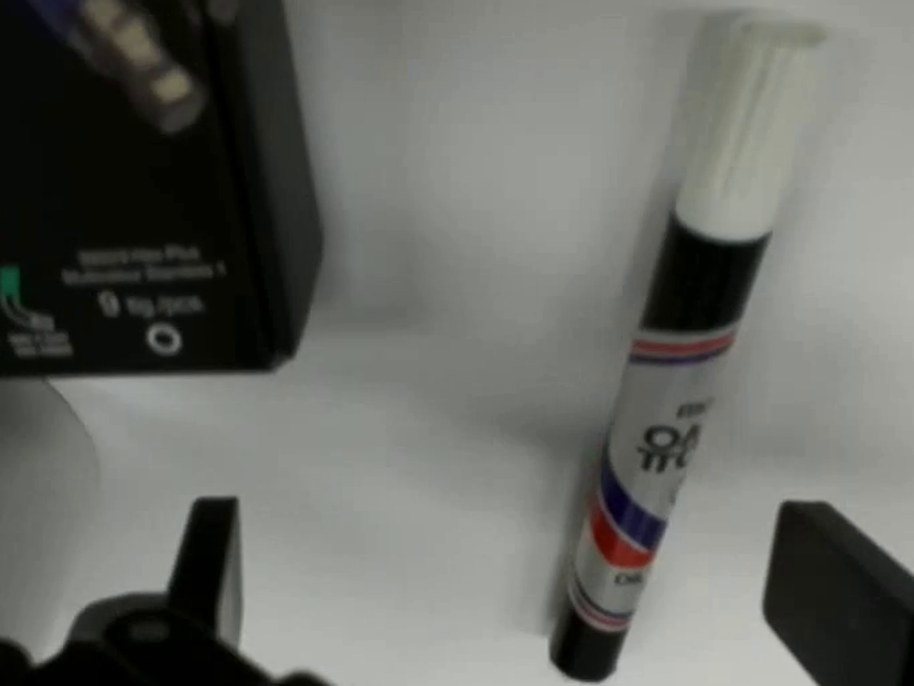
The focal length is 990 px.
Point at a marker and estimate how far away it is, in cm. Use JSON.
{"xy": [754, 109], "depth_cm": 14.2}
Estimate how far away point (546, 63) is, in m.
0.145
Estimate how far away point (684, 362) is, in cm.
16.3
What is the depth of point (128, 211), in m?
0.137
